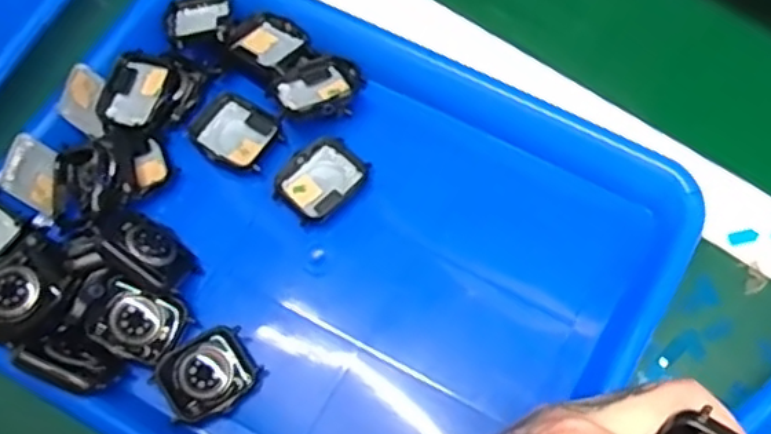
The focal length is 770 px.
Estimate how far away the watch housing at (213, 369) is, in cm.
37.4
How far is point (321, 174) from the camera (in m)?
0.412
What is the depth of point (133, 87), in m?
0.425
